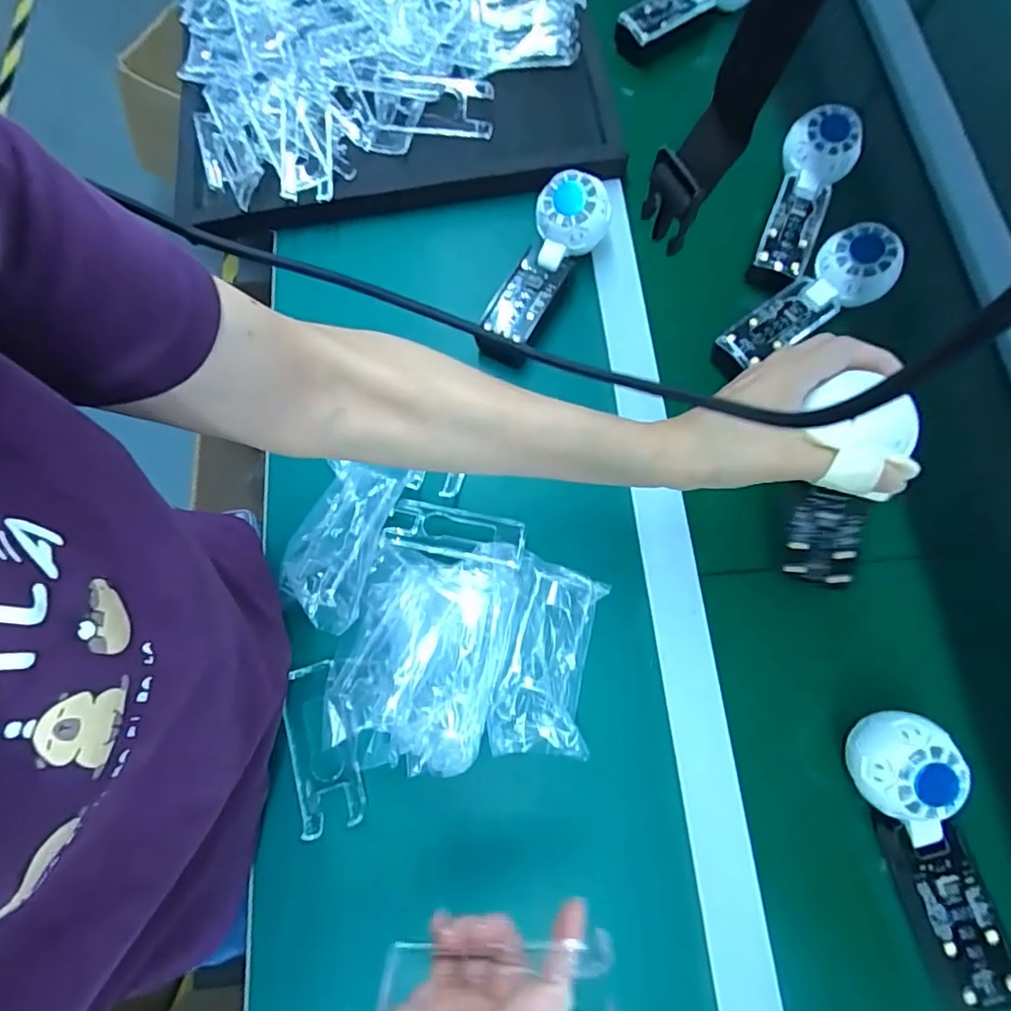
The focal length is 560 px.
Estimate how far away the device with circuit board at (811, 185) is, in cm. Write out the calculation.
Edges: (842, 104), (754, 286)
Real span ≈ 17.9 cm
Span in pixels = √((842 − 754)² + (286 − 104)²) = 202 px
Depth = focal length × real span / span in pixels = 560 × 17.9 / 202 = 49.6 cm
